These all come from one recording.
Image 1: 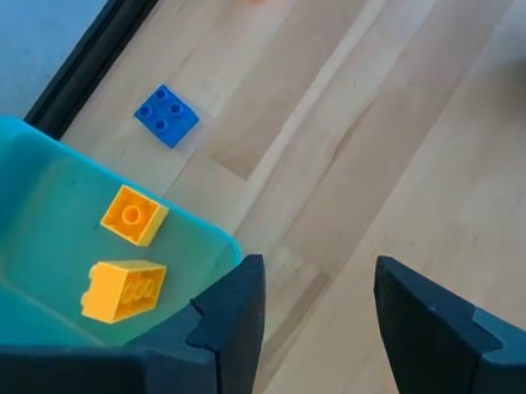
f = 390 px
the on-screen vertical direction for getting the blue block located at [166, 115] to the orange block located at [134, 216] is down
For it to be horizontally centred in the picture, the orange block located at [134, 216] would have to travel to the right.
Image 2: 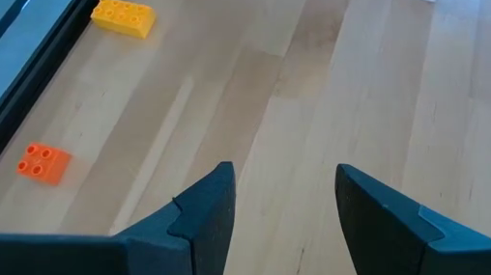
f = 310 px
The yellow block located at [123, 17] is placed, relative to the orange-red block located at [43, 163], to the right in this shot.
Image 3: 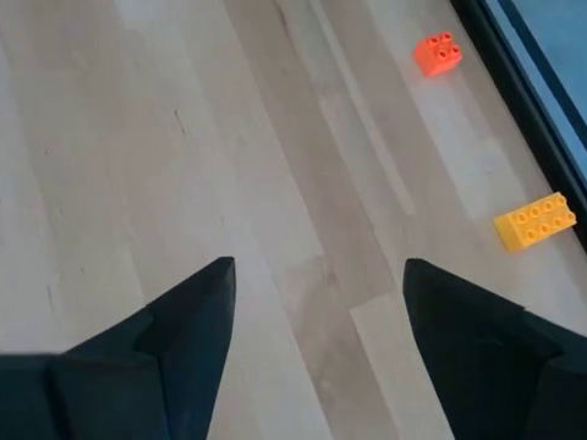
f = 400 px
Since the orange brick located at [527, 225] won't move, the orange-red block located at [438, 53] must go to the right in the image to meet it.
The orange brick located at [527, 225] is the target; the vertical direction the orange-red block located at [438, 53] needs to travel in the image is down.
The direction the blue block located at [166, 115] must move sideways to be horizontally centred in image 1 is right.
